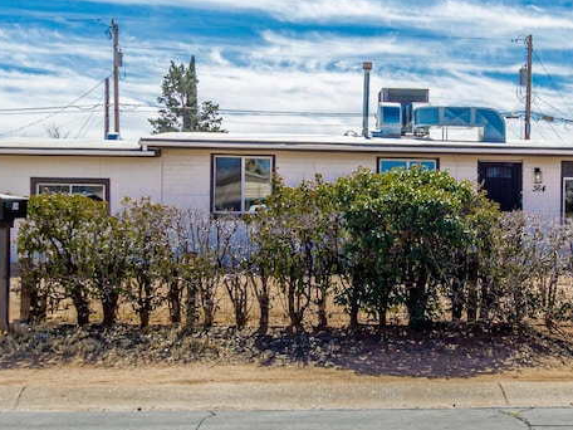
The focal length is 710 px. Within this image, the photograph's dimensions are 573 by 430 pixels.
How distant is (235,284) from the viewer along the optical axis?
9.31 meters

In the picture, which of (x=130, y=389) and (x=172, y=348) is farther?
(x=172, y=348)

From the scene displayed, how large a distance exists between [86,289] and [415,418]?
15.4ft

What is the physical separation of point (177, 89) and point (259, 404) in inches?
1629

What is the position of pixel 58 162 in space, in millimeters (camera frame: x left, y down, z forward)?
(5257, -1207, 16503)

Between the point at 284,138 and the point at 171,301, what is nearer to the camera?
the point at 171,301

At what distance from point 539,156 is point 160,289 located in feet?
35.2

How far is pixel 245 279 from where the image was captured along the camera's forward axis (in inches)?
368

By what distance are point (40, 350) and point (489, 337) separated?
18.3 feet

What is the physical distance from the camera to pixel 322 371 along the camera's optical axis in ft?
26.4

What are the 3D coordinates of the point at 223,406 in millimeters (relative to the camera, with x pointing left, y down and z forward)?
(623, 1886, 7064)

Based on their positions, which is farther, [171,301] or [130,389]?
[171,301]

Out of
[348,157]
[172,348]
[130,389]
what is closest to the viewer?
[130,389]

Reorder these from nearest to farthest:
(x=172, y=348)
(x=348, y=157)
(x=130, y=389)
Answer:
1. (x=130, y=389)
2. (x=172, y=348)
3. (x=348, y=157)

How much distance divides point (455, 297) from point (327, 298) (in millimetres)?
1746

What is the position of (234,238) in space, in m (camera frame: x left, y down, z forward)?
(0.70, 0.31, 9.63)

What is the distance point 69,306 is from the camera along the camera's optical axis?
969 cm

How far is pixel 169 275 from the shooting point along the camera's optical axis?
924 cm

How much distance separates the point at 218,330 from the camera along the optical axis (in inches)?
371

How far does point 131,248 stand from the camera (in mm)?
9191

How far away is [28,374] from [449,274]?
5075mm

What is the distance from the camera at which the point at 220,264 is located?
366 inches

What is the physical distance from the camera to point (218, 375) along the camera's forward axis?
25.9 ft
